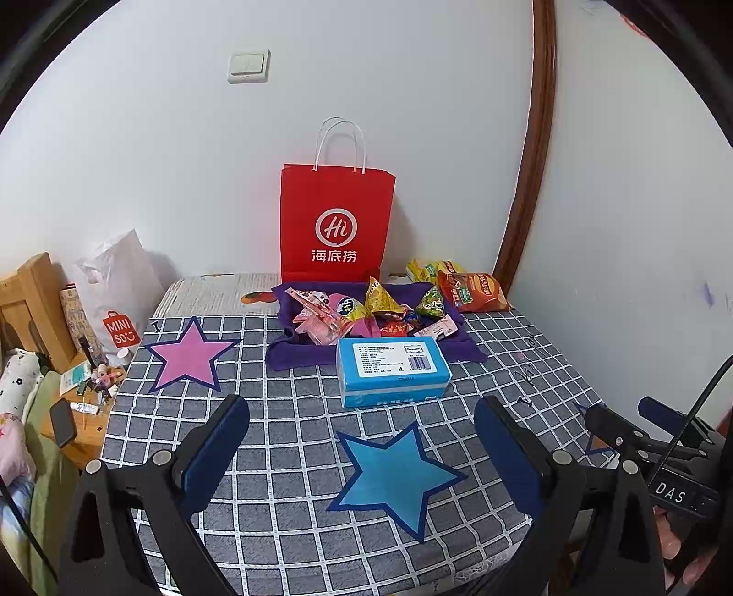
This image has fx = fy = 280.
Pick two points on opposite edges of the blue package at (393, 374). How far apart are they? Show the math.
True size ~ 9.8 cm
Endpoints: (392, 338), (395, 403)
Apparent size = sqrt((395 - 392)**2 + (403 - 338)**2) = 65 px
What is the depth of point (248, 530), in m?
0.22
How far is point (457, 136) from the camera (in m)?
0.59
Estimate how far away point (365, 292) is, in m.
0.62
